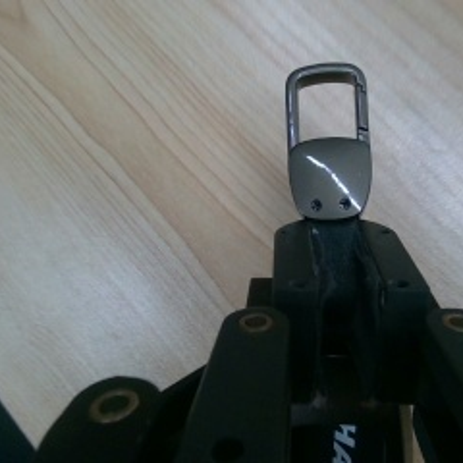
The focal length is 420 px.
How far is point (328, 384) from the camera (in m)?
0.086
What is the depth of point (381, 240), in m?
0.095
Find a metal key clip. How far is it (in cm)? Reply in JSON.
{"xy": [328, 161], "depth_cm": 9.5}
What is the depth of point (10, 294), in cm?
15.3
